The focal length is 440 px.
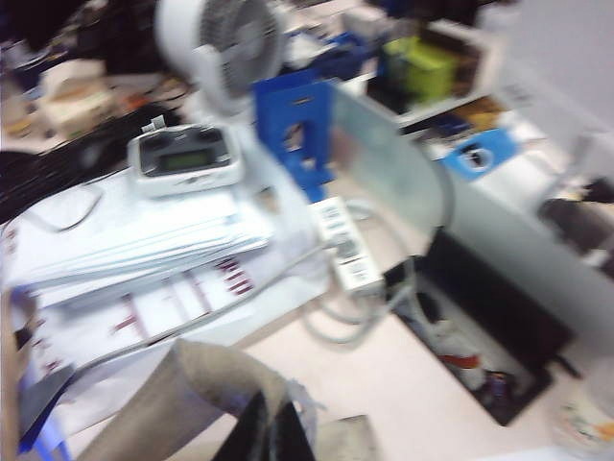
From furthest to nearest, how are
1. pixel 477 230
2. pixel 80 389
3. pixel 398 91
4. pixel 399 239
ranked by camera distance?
pixel 398 91 → pixel 399 239 → pixel 477 230 → pixel 80 389

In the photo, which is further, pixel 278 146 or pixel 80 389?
pixel 278 146

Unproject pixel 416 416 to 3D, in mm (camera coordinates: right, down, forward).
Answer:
(133, 239, 560)

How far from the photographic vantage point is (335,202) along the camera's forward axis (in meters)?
0.77

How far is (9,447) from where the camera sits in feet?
1.35

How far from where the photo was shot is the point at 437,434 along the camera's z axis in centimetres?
54.6

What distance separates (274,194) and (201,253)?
0.19 meters

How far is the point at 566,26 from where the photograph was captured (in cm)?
64.3

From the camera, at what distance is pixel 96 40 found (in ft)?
3.39

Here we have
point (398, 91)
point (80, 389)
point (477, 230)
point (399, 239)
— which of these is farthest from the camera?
point (398, 91)

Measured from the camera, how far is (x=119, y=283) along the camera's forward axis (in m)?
0.62

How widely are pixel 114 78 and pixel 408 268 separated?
790 millimetres

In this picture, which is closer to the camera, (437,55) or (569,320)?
(569,320)

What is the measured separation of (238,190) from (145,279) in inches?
8.26

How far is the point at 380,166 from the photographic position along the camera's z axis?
790 millimetres

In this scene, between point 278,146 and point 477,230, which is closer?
point 477,230

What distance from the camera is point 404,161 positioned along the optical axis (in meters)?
0.73

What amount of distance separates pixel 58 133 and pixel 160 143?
1.164 ft

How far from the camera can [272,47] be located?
885 mm

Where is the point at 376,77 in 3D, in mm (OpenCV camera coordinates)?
(132, -312, 901)

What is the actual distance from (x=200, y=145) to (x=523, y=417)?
622 millimetres

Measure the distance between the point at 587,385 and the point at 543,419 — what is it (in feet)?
0.36

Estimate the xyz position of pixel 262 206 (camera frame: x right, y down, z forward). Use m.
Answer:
(-0.087, -0.038, 0.756)
